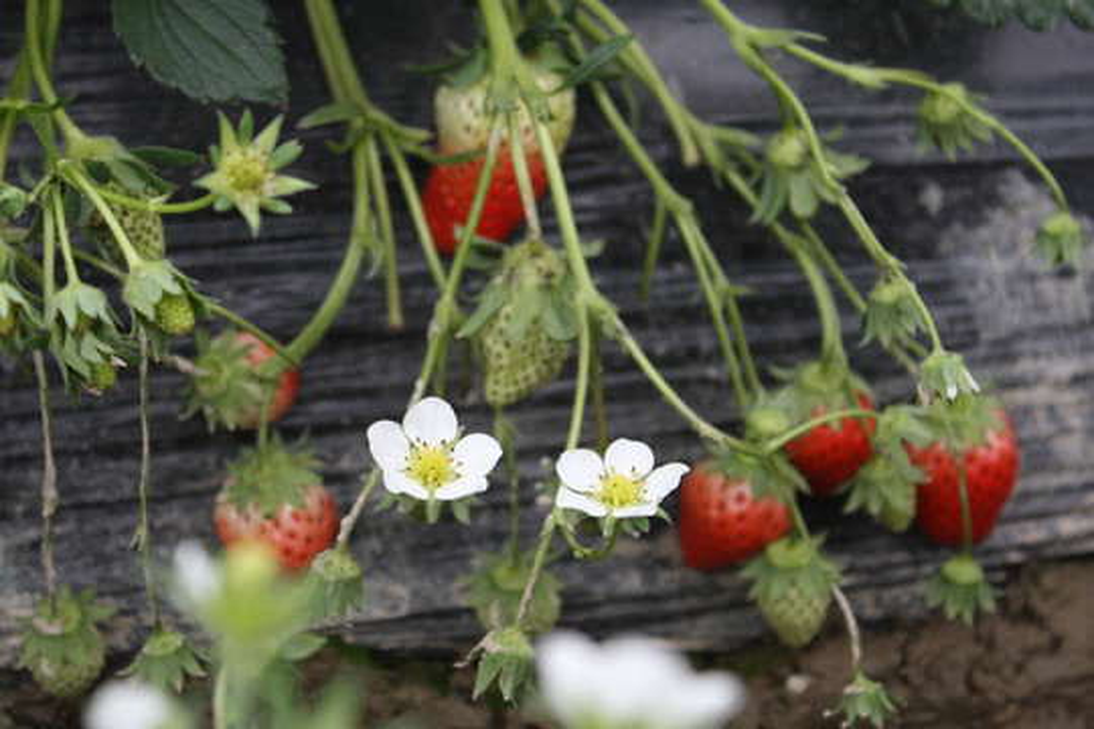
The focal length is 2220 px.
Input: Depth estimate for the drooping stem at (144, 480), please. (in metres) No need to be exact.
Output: 0.45
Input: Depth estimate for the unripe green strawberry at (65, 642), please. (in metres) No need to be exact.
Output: 0.50
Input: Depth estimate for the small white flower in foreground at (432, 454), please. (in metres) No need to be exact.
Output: 0.43
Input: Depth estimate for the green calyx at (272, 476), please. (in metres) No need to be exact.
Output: 0.51
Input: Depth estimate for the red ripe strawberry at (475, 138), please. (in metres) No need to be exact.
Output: 0.53
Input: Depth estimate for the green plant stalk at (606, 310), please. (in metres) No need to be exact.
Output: 0.45
